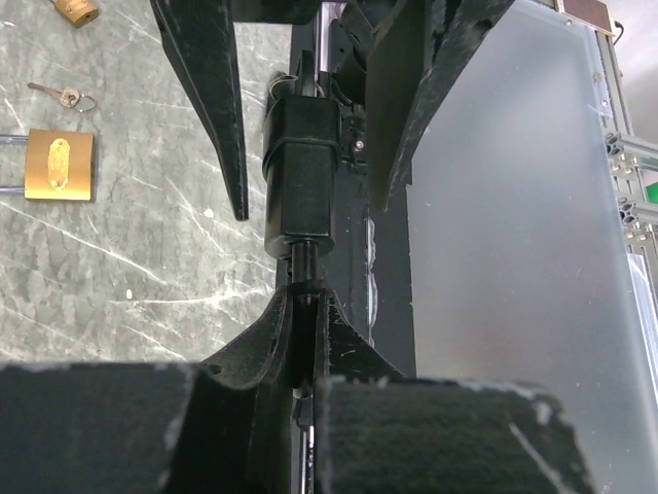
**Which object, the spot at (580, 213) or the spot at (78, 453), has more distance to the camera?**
The spot at (580, 213).

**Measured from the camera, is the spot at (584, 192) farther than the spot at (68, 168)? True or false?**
True.

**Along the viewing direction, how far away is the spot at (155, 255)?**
37.6 cm.

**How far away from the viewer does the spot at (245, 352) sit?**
8.6 cm.

